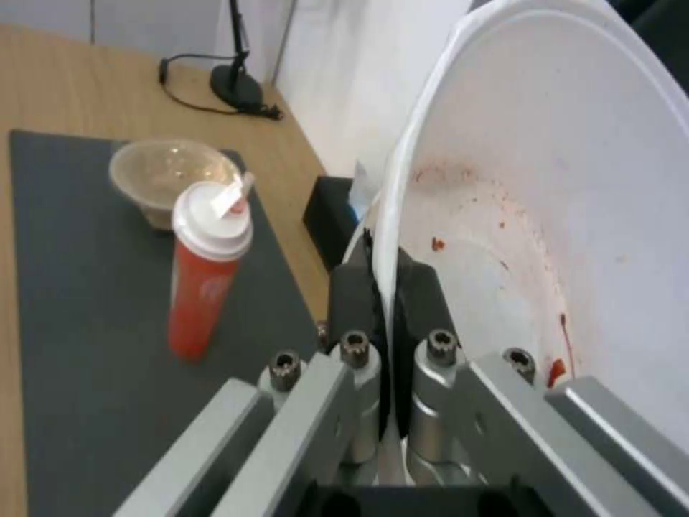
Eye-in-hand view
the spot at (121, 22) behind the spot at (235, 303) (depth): 557 millimetres
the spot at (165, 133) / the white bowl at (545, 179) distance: 737 millimetres
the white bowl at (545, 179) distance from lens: 203 millimetres
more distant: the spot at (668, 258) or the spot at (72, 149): The spot at (72, 149)
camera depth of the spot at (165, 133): 726 millimetres
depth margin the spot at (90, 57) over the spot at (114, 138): 101 millimetres
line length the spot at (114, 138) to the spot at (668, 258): 787 millimetres
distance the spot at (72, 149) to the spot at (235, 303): 341 millimetres
